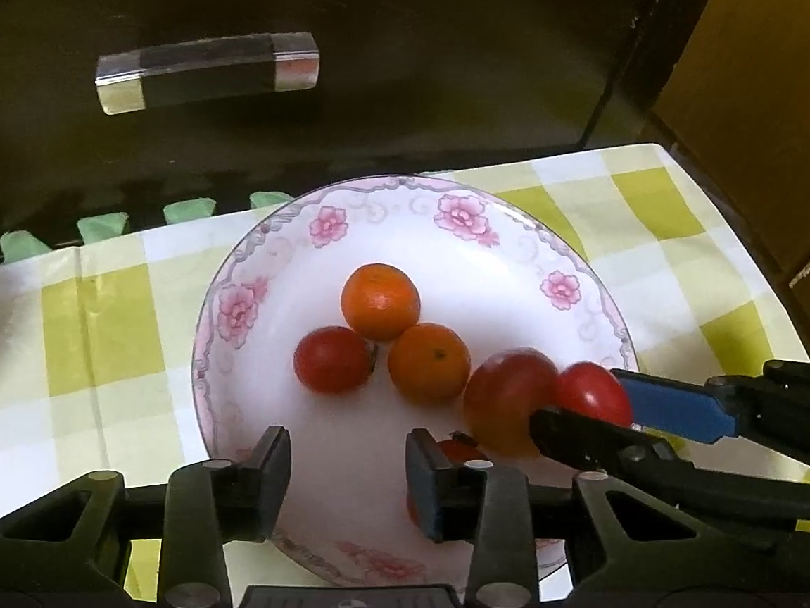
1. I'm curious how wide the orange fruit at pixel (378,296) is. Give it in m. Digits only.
0.030
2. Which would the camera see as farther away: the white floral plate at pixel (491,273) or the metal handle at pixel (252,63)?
white floral plate
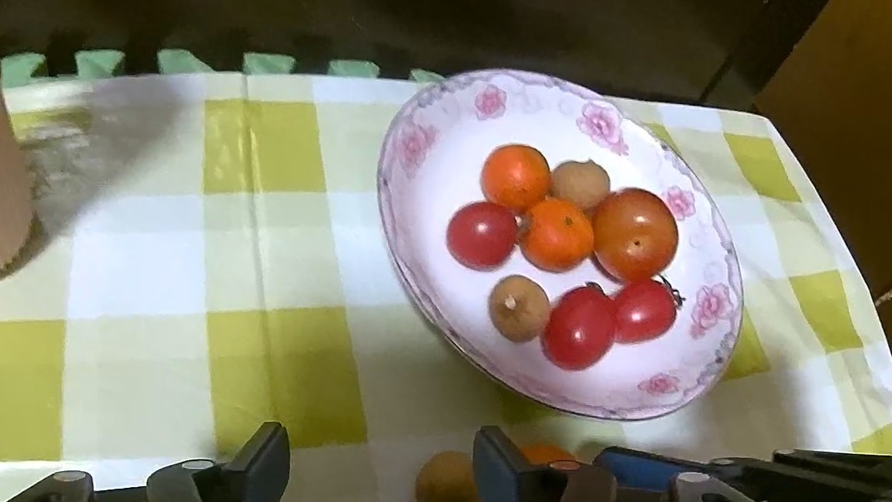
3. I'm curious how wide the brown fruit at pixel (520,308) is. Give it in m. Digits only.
0.024
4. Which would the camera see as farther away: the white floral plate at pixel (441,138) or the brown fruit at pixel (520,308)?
white floral plate
